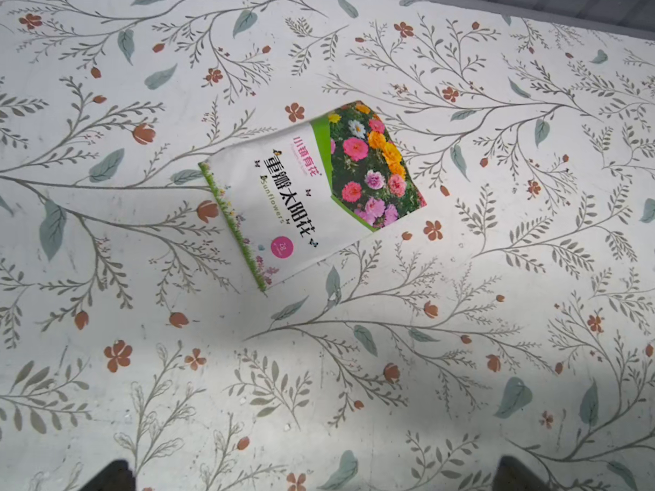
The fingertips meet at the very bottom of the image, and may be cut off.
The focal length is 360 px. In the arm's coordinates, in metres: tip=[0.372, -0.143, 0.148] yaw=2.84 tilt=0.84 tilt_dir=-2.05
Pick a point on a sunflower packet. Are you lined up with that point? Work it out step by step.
Sunflower packet: pixel (309, 186)
Where the gripper would land if lowered straight down: (265, 442)
Gap right in the picture ≈ 0.027 m
Gap up in the picture ≈ 0.166 m
Picture right, in the arm's axes = (cos(yaw), sin(yaw)) = (cos(2.84), sin(2.84)) = (-0.955, 0.297)
Picture up, in the arm's axes = (-sin(yaw), cos(yaw)) = (-0.297, -0.955)
Move = gap right · picture right + gap up · picture up = 0.027 · (-0.955, 0.297) + 0.166 · (-0.297, -0.955) = (-0.075, -0.151) m
Goal = tip + move = (0.372, -0.143) + (-0.075, -0.151) = (0.297, -0.294) m
Distance to move = √((-0.075)² + (-0.151)²) = 0.169 m
Lined up (within 0.02 m)? 0.169 ≥ 0.02, so no
